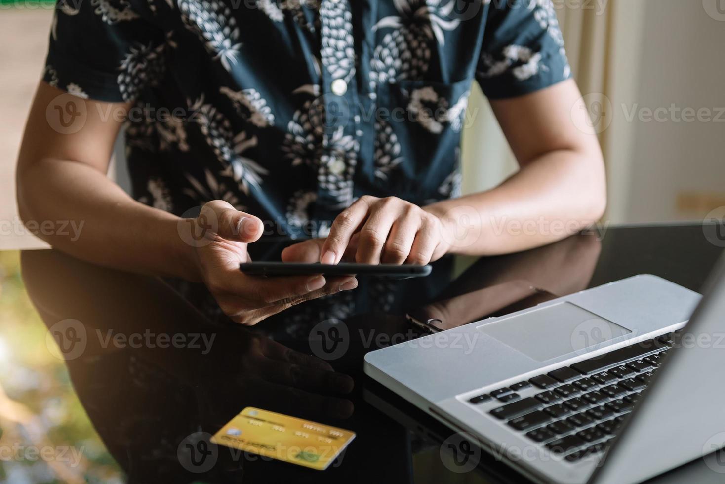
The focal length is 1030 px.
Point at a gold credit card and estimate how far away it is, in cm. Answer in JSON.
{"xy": [284, 438], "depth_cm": 69.8}
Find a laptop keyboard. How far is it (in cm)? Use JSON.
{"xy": [580, 398], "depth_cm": 70.1}
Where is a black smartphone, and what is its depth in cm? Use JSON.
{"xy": [335, 269], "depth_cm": 77.0}
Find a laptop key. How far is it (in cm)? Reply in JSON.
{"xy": [615, 357], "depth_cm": 76.2}
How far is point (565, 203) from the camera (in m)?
1.145
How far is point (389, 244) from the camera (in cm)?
90.6
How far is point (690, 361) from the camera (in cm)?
54.6
